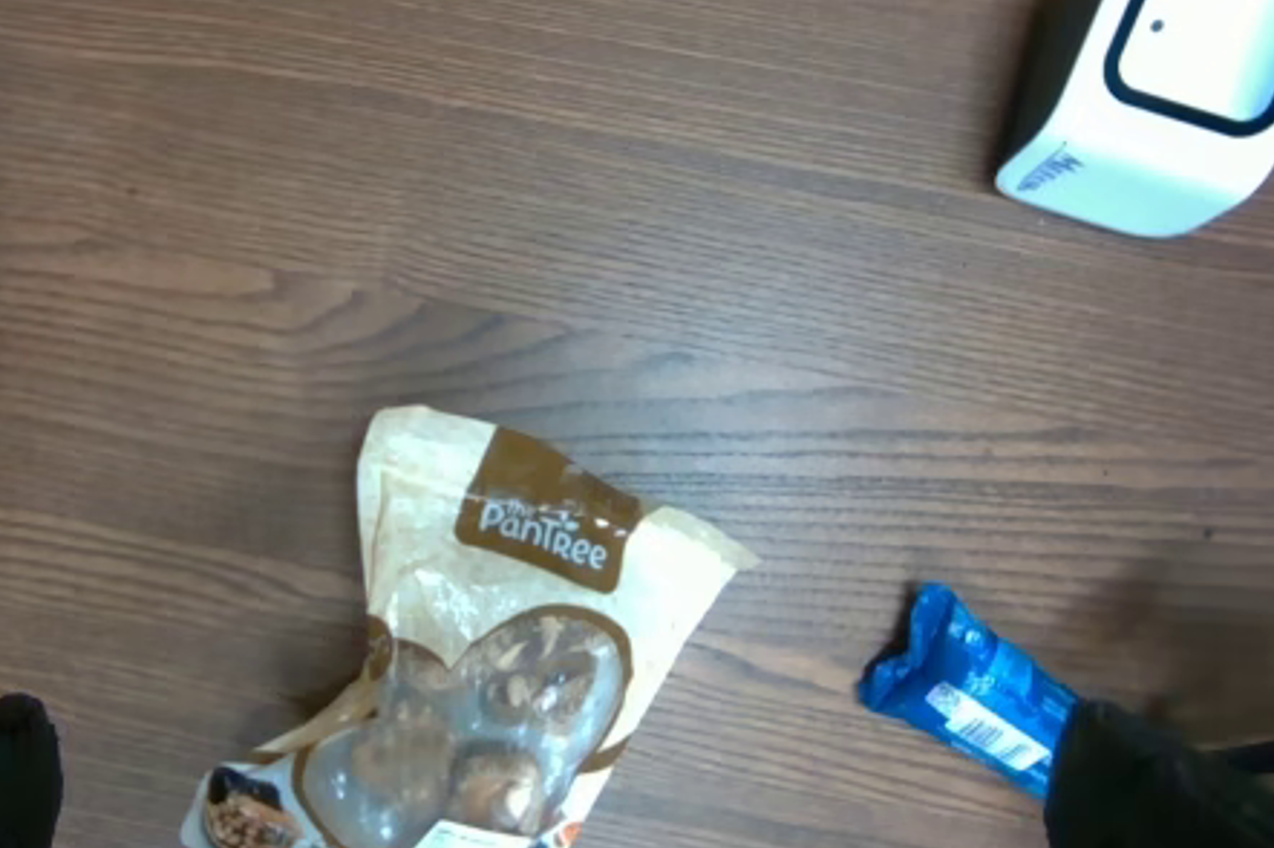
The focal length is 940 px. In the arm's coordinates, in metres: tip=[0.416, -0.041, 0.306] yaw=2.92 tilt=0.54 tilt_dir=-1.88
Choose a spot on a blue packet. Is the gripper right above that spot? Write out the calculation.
Blue packet: at (961, 687)
Going straight down, the gripper lands at: (502, 568)
Offset right in the image ≈ 0.186 m
Offset up in the image ≈ -0.048 m
Image right, in the arm's axes = (cos(yaw), sin(yaw)) = (cos(2.92), sin(2.92)) = (-0.976, 0.220)
Image up, in the arm's axes = (-sin(yaw), cos(yaw)) = (-0.220, -0.976)
Move = offset right × image right + offset up × image up = 0.186 × (-0.976, 0.220) + (-0.048) × (-0.220, -0.976) = (-0.171, 0.088) m
New position = tip + move = (0.416, -0.041) + (-0.171, 0.088) = (0.245, 0.047) m
Length of the move = √((-0.171)² + 0.088²) = 0.192 m
Lined up (within 0.02 m)? 0.192 ≥ 0.02, so no
